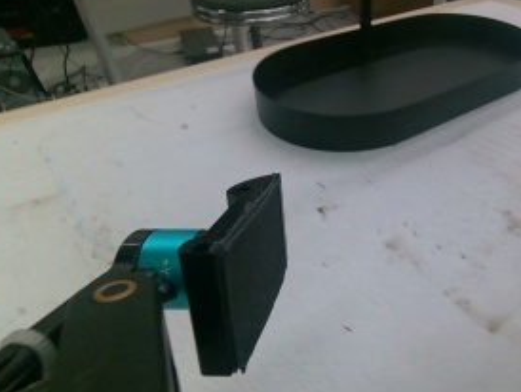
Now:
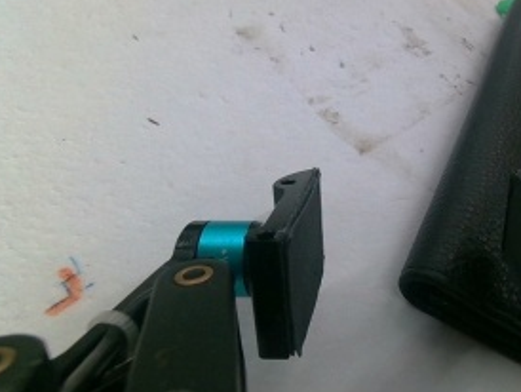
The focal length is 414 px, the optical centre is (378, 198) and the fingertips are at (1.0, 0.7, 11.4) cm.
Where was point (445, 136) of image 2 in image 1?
out of view
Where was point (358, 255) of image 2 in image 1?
out of view
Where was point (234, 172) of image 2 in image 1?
[405, 362]
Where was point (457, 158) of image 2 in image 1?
out of view
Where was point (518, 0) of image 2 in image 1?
out of view
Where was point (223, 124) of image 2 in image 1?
[391, 324]
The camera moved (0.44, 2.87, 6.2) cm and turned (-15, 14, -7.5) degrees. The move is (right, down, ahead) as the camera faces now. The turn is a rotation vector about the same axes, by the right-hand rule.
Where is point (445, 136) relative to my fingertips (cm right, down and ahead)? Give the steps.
Same point in image 1: out of view, so can't triangulate
Estimated depth: about 16.3 cm
Right of the camera = (x - centre x) * depth / focal length = (445 - 378) * 16.3 / 414 = 2.6 cm
Down from the camera = (y - centre y) * depth / focal length = (136 - 198) * 16.3 / 414 = -2.4 cm
Offset = (right, down, depth) - fingertips = (2.6, -2.4, 16.3) - (1.0, 0.7, 11.4) = (1.6, -3.1, 4.9) cm
Between the fingers? no
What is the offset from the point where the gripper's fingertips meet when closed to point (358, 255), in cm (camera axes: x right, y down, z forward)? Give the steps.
Same point in image 1: out of view, so can't triangulate
Estimated depth: about 12.2 cm
Right of the camera = (x - centre x) * depth / focal length = (358 - 378) * 12.2 / 414 = -0.6 cm
Down from the camera = (y - centre y) * depth / focal length = (255 - 198) * 12.2 / 414 = 1.7 cm
Offset = (right, down, depth) - fingertips = (-0.6, 1.7, 12.2) - (1.0, 0.7, 11.4) = (-1.6, 1.0, 0.8) cm
Between the fingers? maybe
